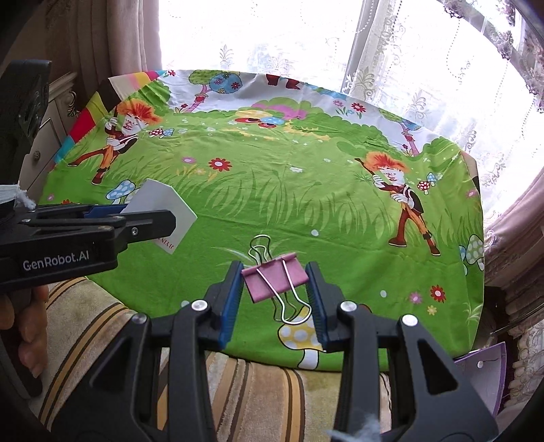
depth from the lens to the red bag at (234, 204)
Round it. not in frame
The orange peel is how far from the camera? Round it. no orange peel in view
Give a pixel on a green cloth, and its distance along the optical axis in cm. (272, 190), 31 centimetres
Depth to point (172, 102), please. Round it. 47 centimetres
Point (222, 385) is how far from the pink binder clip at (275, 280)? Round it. 10 centimetres
